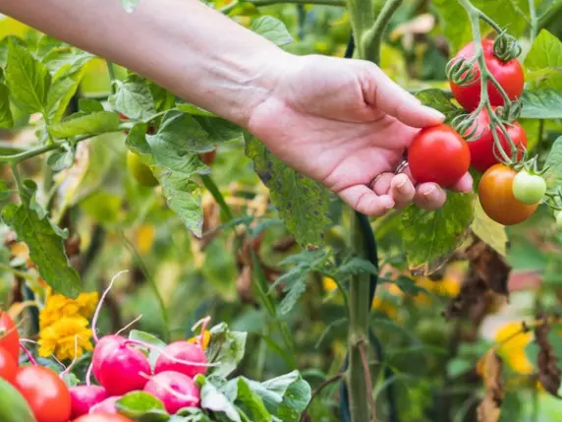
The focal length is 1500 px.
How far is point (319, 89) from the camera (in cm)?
113.3
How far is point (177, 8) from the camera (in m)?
1.153
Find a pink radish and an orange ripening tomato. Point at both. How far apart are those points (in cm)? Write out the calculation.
Pink radish: pixel (119, 366), depth ≈ 107.0 cm
Orange ripening tomato: pixel (502, 197), depth ≈ 109.3 cm
Difference across the image ≈ 30.3 cm
Depth difference = 109.3 - 107.0 = 2.3 cm
Straight-line distance = √(difference across the image² + depth difference²) = √(30.3² + 2.3²) = 30.4 cm
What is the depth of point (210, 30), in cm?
116.0
